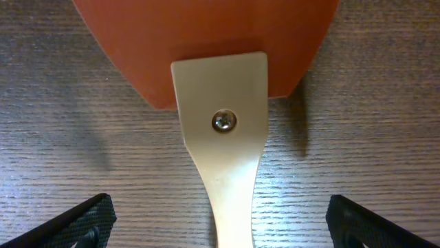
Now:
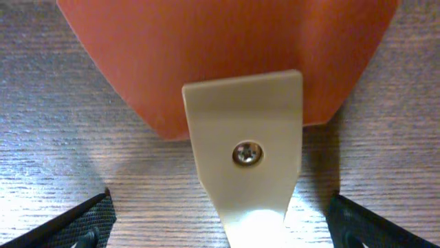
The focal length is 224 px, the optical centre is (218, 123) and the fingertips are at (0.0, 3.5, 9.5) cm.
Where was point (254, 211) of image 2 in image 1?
[230, 170]
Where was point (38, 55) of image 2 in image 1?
[44, 35]
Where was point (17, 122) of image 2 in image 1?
[21, 96]
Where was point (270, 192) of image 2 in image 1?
[243, 154]
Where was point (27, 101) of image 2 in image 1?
[32, 77]
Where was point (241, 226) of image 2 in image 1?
[220, 185]
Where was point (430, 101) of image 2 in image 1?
[371, 83]
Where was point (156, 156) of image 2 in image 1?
[147, 127]
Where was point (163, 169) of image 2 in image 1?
[154, 140]
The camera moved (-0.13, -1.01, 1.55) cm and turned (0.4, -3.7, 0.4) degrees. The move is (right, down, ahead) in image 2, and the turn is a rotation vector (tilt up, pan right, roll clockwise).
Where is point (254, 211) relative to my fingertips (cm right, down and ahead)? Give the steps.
Match in image 1: (230, 170)
Lens distortion: small
Corrected for the turn = (230, 170) rotated by (-0.4, 3.7, -0.4) degrees = (245, 172)
Parallax in y = 172 - 211 = -39 px
Pixels from centre = 172 - 123 = 49 px
Depth = (focal length · move down - pixels from centre · move ahead) / parallax = (224 · (-1.01) - 49 · 1.55) / (-39) = (-226.24 - 75.95) / (-39) = -302.19 / (-39) = 7.7 cm
Right of the camera = (x - centre x) · depth / focal length = (254 - 218) · 7.7 / 224 = 1.2 cm
Down from the camera = (y - centre y) · depth / focal length = (211 - 123) · 7.7 / 224 = 3.0 cm
Offset = (right, down, depth) - fingertips = (1.2, 3.0, 7.7) - (0.0, 3.5, 9.5) = (1.2, -0.5, -1.8) cm
Is that point where the fingertips would close? maybe
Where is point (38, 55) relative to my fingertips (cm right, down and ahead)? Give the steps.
Match in image 1: (44, 35)
Lens distortion: small
Corrected for the turn = (44, 35) rotated by (-0.4, 3.7, -0.4) degrees = (66, 42)
Parallax in x = 66 - 38 = 28 px
Pixels from centre = 66 - 218 = -152 px
Depth = (focal length · move right - pixels from centre · move ahead) / parallax = (224 · (-0.13) - (-152) · 1.55) / 28 = (-29.12 - (-235.6)) / 28 = 206.48 / 28 = 7.4 cm
Right of the camera = (x - centre x) · depth / focal length = (38 - 218) · 7.4 / 224 = -5.9 cm
Down from the camera = (y - centre y) · depth / focal length = (55 - 123) · 7.4 / 224 = -2.2 cm
Offset = (right, down, depth) - fingertips = (-5.9, -2.2, 7.4) - (0.0, 3.5, 9.5) = (-5.9, -5.7, -2.1) cm
Is that point where the fingertips would close? no
